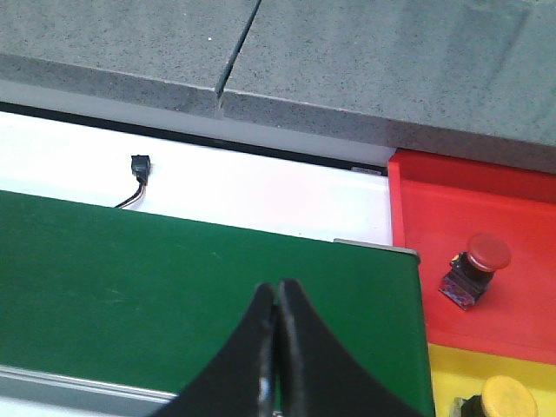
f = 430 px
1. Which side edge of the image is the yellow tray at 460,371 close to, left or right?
Right.
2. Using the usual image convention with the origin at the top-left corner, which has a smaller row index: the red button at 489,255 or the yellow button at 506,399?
The red button.
